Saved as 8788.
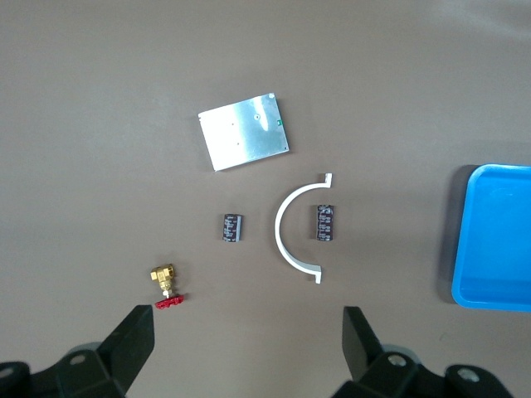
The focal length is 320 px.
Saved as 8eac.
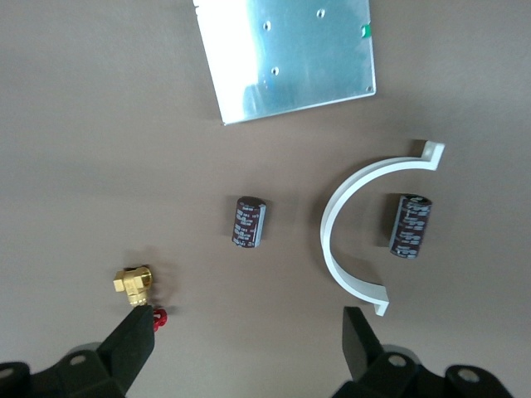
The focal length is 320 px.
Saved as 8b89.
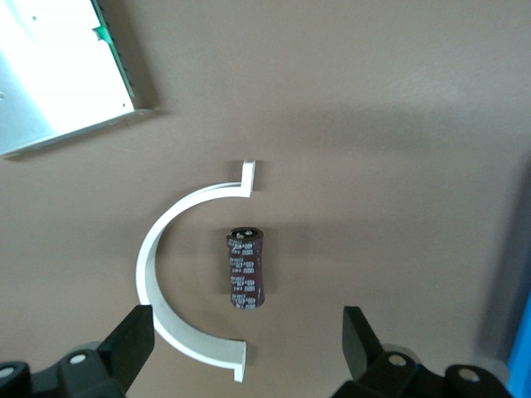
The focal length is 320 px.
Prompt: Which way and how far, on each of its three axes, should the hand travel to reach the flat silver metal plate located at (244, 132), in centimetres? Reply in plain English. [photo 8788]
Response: My fingers reach the flat silver metal plate located at (244, 132) once I move 2.8 cm left, 14.6 cm up and 38.3 cm forward.

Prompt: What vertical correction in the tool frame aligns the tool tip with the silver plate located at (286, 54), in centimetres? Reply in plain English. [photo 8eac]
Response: In the wrist view, the vertical jog that puts the tool tip in line with the silver plate located at (286, 54) is 17.1 cm up.

